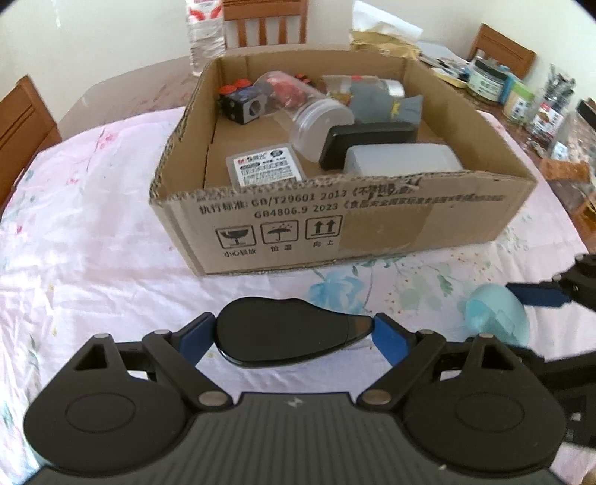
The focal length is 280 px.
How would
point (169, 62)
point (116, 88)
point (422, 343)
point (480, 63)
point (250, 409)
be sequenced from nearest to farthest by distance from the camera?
point (250, 409) < point (422, 343) < point (480, 63) < point (116, 88) < point (169, 62)

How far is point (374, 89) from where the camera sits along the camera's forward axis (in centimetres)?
22.5

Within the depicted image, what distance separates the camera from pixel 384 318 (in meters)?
0.13

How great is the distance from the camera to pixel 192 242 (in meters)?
0.15

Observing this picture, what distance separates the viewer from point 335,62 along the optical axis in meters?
0.28

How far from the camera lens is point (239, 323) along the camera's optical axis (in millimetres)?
141

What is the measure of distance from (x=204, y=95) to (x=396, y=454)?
0.27m

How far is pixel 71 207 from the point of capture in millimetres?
217

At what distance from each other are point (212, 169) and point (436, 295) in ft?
0.66

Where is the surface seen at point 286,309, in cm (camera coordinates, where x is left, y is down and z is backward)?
(0.4, 3.1, -14.5)

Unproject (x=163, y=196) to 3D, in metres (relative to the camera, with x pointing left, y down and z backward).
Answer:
(0.067, -0.028, -0.129)

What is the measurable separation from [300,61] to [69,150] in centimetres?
33.3

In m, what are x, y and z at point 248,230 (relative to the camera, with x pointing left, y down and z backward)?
(0.024, -0.011, -0.144)

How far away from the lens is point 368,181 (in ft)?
0.42

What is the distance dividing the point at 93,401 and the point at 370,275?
0.17m

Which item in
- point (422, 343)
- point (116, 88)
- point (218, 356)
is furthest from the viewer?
point (116, 88)

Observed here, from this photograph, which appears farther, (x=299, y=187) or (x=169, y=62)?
(x=169, y=62)

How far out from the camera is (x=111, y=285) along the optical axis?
0.17 meters

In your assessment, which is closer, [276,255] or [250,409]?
[250,409]

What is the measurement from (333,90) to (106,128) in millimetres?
305

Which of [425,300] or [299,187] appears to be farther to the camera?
[425,300]

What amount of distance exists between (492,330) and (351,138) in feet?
0.52

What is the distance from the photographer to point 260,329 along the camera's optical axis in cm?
13.9
